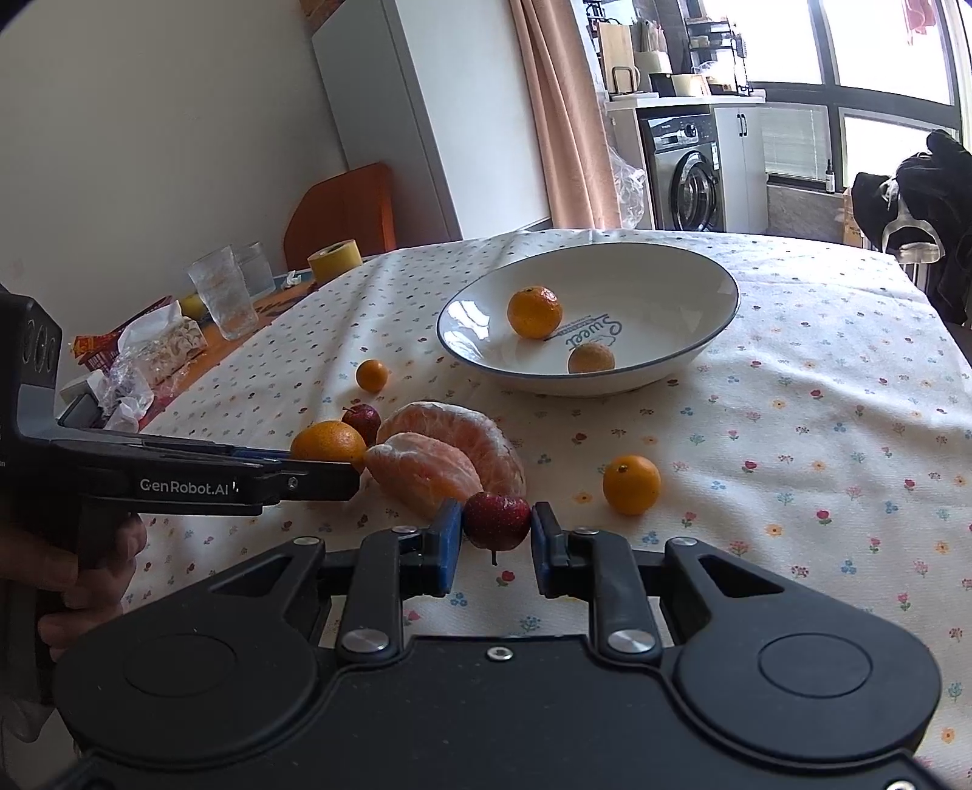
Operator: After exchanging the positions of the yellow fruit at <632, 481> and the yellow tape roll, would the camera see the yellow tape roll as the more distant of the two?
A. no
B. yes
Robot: A
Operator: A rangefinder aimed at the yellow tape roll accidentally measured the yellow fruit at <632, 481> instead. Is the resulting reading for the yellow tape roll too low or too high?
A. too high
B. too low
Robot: B
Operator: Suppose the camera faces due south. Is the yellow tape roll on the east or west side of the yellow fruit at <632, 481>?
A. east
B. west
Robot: A
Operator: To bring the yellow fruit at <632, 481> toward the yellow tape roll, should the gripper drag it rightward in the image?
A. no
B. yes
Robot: A
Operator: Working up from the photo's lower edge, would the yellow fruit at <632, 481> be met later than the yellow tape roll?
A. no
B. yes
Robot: A
